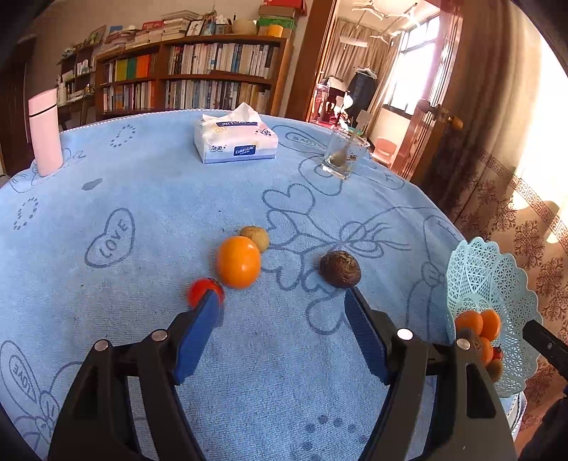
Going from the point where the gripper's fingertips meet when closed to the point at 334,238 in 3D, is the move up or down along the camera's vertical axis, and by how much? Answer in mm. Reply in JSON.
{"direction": "up", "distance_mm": 30}

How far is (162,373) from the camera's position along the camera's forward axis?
0.165 feet

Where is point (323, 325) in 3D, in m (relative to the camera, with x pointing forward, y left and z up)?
(0.165, -0.034, -0.075)

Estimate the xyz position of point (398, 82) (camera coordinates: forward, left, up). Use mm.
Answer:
(2916, -2199, 2848)

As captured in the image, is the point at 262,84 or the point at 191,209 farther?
the point at 262,84

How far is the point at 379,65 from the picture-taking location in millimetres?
3313

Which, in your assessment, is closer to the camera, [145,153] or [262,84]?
[145,153]

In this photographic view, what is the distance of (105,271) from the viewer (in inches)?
5.81

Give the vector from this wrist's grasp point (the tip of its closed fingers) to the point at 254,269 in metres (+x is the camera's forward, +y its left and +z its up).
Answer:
(0.035, 0.021, 0.007)

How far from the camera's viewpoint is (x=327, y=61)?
11.835ft

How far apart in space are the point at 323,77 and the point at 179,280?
5.178 meters

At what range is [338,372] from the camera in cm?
13.7

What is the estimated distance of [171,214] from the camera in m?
0.216

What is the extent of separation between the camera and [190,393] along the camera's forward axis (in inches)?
4.17

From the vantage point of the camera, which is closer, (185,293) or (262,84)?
(185,293)

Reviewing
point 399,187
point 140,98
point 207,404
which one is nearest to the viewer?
point 207,404

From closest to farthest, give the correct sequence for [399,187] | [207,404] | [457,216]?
[207,404], [399,187], [457,216]

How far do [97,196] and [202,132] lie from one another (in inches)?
7.00

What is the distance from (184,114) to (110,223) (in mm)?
309

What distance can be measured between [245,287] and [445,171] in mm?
1101

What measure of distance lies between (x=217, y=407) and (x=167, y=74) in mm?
1644

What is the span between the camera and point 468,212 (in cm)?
65.7

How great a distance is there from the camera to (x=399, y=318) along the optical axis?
18.0 cm

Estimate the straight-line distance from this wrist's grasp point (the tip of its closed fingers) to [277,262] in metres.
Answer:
0.074

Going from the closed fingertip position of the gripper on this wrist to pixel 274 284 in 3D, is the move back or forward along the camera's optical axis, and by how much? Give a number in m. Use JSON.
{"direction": "forward", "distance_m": 0.055}

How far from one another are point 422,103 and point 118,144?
894mm

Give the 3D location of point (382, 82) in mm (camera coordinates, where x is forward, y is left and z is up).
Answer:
(3246, -2021, 3040)
